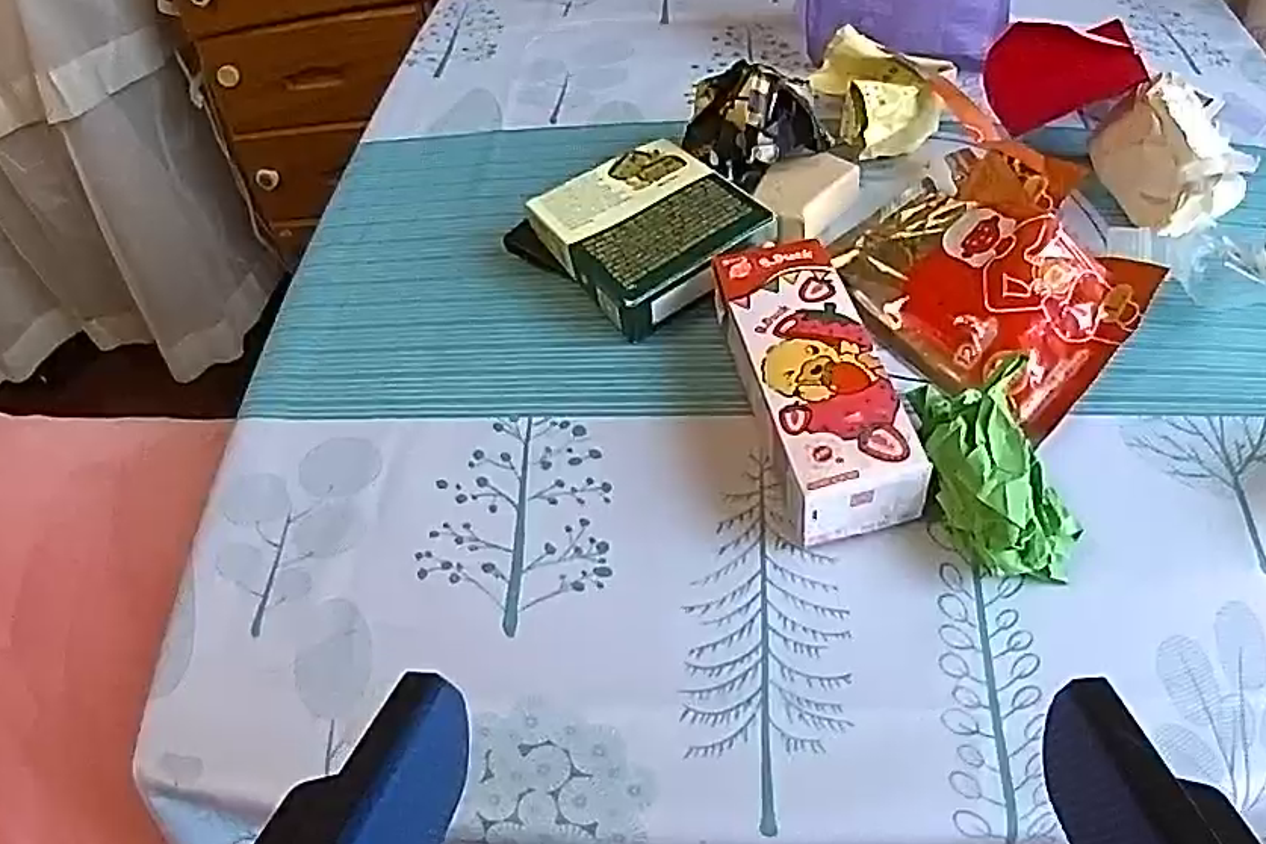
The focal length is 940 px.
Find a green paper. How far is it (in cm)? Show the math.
Pixel: (1000, 507)
Opposite edges: (962, 394), (1027, 576)
Size in pixels = √((1027 - 962)² + (576 - 394)²) = 193 px
Real size ≈ 8.0 cm
Distance = focal length × real size / size in pixels = 940 × 8.0 / 193 = 39.0 cm
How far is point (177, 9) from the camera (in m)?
1.05
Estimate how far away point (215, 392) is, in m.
1.45
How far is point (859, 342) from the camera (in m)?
0.41
